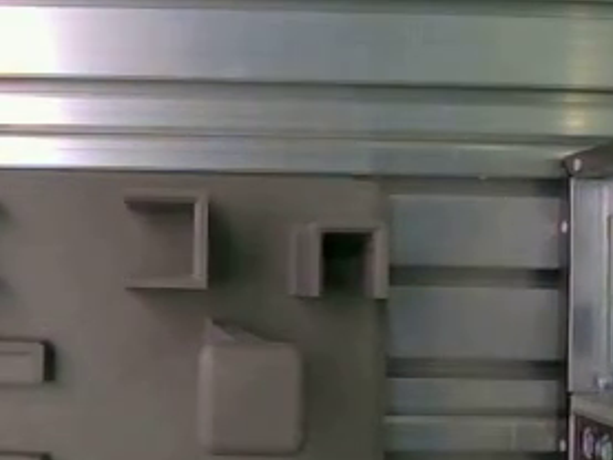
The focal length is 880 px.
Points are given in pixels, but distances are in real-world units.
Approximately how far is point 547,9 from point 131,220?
0.675 feet

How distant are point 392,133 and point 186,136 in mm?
90

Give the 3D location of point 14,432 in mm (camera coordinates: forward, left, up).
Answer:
(356, 123, -86)

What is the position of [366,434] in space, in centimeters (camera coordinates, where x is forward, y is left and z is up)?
(38.0, -2.5, -8.7)

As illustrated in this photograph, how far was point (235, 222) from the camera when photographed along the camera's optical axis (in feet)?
1.233

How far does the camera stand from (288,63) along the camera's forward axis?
0.389 metres

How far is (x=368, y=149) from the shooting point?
1.288ft

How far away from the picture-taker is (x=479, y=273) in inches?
15.67

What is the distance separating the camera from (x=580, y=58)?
408mm

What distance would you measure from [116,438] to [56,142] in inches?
5.14

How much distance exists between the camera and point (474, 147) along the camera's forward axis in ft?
1.311

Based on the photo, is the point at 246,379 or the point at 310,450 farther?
the point at 310,450

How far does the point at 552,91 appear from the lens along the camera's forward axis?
1.331 ft

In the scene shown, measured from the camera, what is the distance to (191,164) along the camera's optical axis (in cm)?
38.1

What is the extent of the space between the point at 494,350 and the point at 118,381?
0.164m

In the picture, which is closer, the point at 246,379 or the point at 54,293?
the point at 246,379

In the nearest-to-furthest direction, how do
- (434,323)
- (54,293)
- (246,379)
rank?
1. (246,379)
2. (54,293)
3. (434,323)

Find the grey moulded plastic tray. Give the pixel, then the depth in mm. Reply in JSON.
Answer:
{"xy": [133, 370], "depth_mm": 365}
